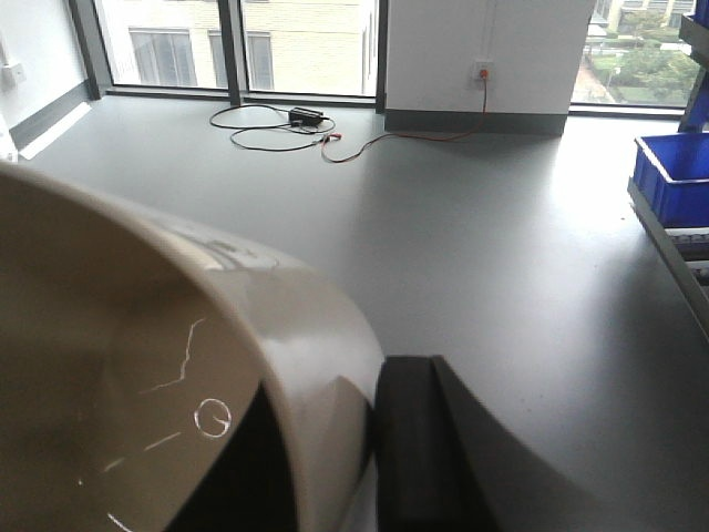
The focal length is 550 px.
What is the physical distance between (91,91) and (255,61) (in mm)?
937

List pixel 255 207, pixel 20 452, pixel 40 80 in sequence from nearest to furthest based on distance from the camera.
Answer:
pixel 20 452 → pixel 255 207 → pixel 40 80

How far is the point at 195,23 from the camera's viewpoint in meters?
2.918

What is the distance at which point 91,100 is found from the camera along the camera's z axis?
121.07 inches

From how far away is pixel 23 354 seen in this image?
0.161m

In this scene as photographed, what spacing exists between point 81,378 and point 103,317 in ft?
0.063

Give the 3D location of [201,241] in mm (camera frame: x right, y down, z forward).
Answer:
(-28, -1, 102)

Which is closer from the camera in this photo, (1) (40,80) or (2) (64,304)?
(2) (64,304)

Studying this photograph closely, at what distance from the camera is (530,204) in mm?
2149

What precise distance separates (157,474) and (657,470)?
4.374ft

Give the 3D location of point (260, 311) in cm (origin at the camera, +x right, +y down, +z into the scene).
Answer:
(-1.5, 1.1, 8.9)

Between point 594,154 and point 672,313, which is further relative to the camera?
point 594,154

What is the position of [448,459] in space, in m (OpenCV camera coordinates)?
(0.015, 0.033, 0.087)

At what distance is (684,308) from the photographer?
1.659 metres

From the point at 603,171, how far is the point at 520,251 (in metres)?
0.773

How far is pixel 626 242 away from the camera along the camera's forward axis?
76.16 inches

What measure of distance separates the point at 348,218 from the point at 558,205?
2.694 feet

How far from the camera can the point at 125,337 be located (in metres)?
0.172

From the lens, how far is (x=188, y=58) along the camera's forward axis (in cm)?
302.8

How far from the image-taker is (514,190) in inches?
88.54

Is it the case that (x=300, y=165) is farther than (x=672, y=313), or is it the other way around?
(x=300, y=165)

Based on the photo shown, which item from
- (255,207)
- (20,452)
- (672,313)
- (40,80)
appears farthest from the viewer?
(40,80)

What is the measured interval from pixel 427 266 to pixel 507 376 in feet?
1.645
